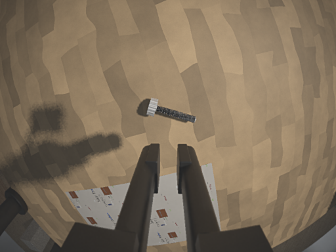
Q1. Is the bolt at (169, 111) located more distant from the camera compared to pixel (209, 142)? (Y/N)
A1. N.

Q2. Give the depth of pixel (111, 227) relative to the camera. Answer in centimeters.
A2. 30 cm.

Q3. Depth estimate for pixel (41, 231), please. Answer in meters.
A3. 1.16 m.

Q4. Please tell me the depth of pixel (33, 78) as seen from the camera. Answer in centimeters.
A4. 20 cm.

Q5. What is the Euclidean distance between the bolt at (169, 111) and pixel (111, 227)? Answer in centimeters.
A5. 30 cm.

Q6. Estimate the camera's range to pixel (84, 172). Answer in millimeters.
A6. 250 mm.

